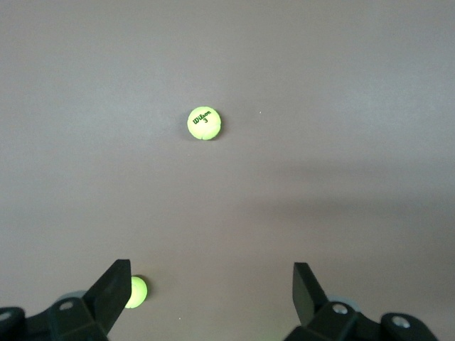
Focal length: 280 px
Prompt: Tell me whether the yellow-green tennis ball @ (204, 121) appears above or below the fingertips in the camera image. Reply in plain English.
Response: In the camera image, the yellow-green tennis ball @ (204, 121) is above the fingertips.

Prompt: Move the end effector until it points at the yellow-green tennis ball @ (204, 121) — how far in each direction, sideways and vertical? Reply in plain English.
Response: 4.1 centimeters to the left and 13.2 centimeters up, then it's aligned.

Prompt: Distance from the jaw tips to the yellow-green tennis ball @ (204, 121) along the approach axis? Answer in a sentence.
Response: It's 39.8 centimeters.

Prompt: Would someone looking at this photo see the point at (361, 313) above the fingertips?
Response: No.

